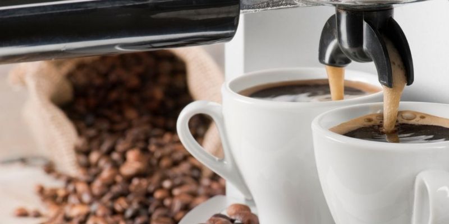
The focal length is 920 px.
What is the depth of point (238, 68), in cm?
48.9
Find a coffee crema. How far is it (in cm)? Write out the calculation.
Pixel: (307, 90)
Opposite edges: (239, 92), (381, 89)
Apparent size = √((381 - 239)² + (92 - 89)²) = 142 px
Physical size ≈ 6.6 cm
Distance = focal length · physical size / apparent size = 920 · 6.6 / 142 = 42.8 cm
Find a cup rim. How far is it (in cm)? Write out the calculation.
Pixel: (297, 103)
Opposite edges: (221, 87), (382, 93)
Apparent size = √((382 - 221)² + (93 - 87)²) = 161 px
Physical size ≈ 7.0 cm
Distance = focal length · physical size / apparent size = 920 · 7.0 / 161 = 40.0 cm
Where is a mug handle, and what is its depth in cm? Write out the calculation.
Pixel: (201, 153)
Opposite edges: (187, 106), (247, 199)
Apparent size = √((247 - 187)² + (199 - 106)²) = 111 px
Physical size ≈ 5.3 cm
Distance = focal length · physical size / apparent size = 920 · 5.3 / 111 = 43.9 cm
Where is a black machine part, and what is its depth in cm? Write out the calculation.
Pixel: (364, 41)
Opposite edges: (322, 29), (410, 55)
Apparent size = √((410 - 322)² + (55 - 29)²) = 92 px
Physical size ≈ 3.4 cm
Distance = focal length · physical size / apparent size = 920 · 3.4 / 92 = 34.0 cm
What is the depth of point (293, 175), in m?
0.398
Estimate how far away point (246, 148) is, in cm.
40.7
